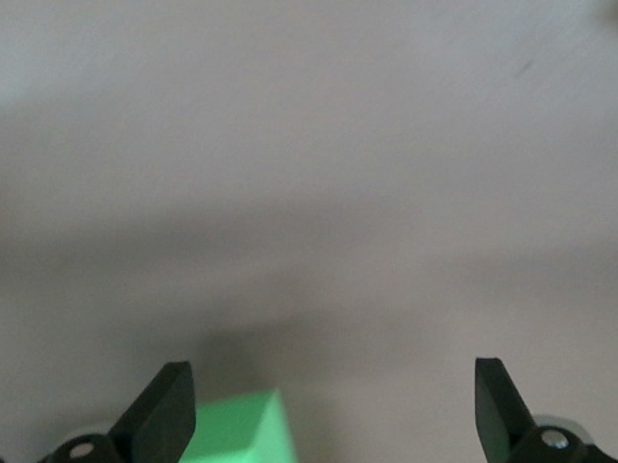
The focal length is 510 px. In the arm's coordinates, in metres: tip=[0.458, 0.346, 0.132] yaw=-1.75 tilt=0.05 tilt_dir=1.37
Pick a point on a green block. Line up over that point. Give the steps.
Green block: pixel (240, 458)
Spot straight below the gripper: (359, 261)
Gap right in the picture ~ -0.058 m
Gap up in the picture ~ -0.086 m
Picture right, in the arm's axes = (cos(yaw), sin(yaw)) = (cos(-1.75), sin(-1.75)) = (-0.178, -0.984)
Picture up, in the arm's axes = (-sin(yaw), cos(yaw)) = (0.984, -0.178)
Move = gap right * picture right + gap up * picture up = -0.058 * (-0.178, -0.984) + (-0.086) * (0.984, -0.178) = (-0.074, 0.072) m
New position = tip + move = (0.458, 0.346) + (-0.074, 0.072) = (0.384, 0.418) m
Length of the move = sqrt((-0.074)**2 + 0.072**2) = 0.103 m
Already lined up (within 0.02 m)? 0.103 >= 0.02, so no
